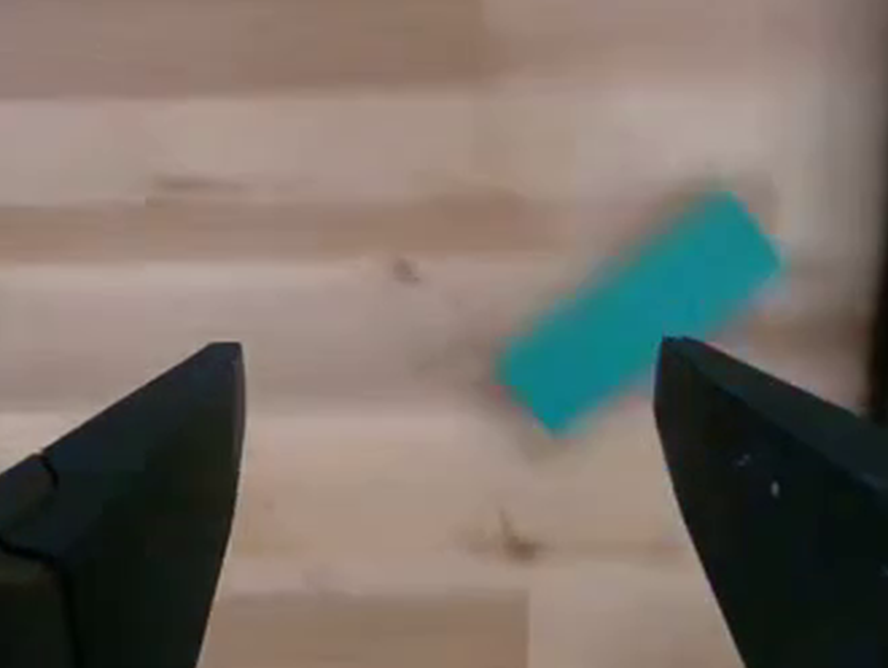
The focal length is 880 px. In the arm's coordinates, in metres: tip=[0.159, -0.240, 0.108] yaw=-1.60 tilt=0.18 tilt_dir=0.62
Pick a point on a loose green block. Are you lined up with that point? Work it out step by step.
Loose green block: pixel (639, 311)
Going straight down, the gripper lands at: (469, 195)
Offset right in the picture ~ 0.046 m
Offset up in the picture ~ -0.031 m
Picture right, in the arm's axes = (cos(yaw), sin(yaw)) = (cos(-1.60), sin(-1.60)) = (-0.029, -1.000)
Picture up, in the arm's axes = (-sin(yaw), cos(yaw)) = (1.000, -0.029)
Move = offset right * picture right + offset up * picture up = 0.046 * (-0.029, -1.000) + (-0.031) * (1.000, -0.029) = (-0.032, -0.045) m
New position = tip + move = (0.159, -0.240) + (-0.032, -0.045) = (0.127, -0.285) m
Length of the move = sqrt((-0.032)**2 + (-0.045)**2) = 0.055 m
Lined up (within 0.02 m)? 0.055 >= 0.02, so no
